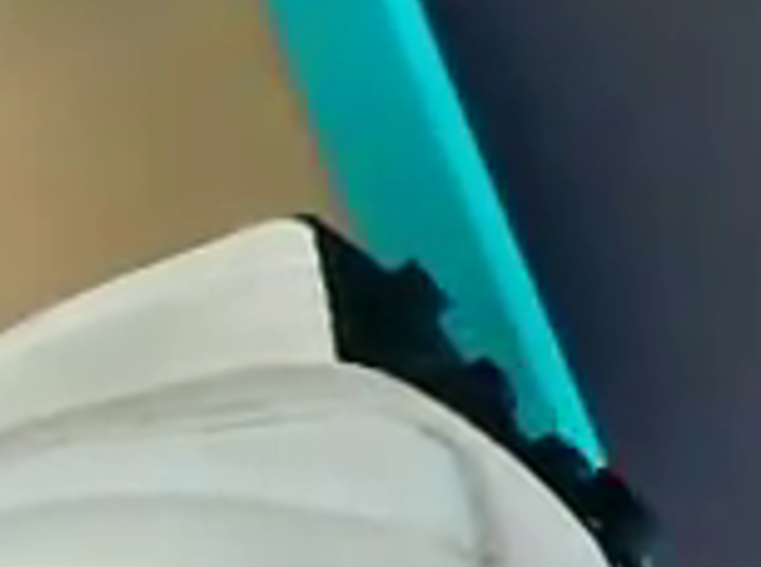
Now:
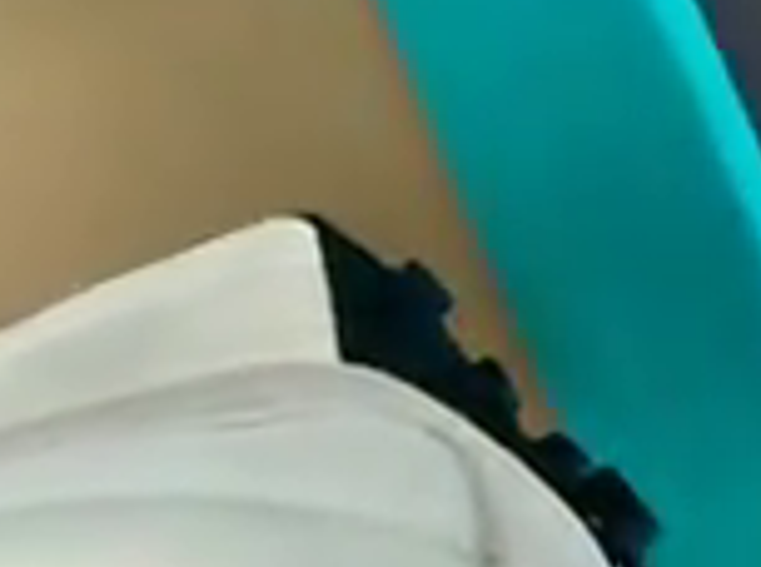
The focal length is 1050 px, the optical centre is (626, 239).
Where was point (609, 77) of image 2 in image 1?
[414, 132]
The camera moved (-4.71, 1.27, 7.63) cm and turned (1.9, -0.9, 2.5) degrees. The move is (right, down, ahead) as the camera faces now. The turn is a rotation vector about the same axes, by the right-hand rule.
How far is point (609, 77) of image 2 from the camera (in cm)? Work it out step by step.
In image 1: (414, 132)
Lens distortion: small
Corrected for the turn = (414, 132) rotated by (-1.9, 0.9, -2.5) degrees = (428, 176)
Shift in x = 428 - 609 = -181 px
Pixels from centre = 428 - 626 = -198 px
Depth = (focal length * move right - pixels from centre * move ahead) / shift = (1050 * (-4.71) - (-198) * 7.63) / (-181) = (-4945.5 - (-1510.74)) / (-181) = -3434.76 / (-181) = 19.0 cm
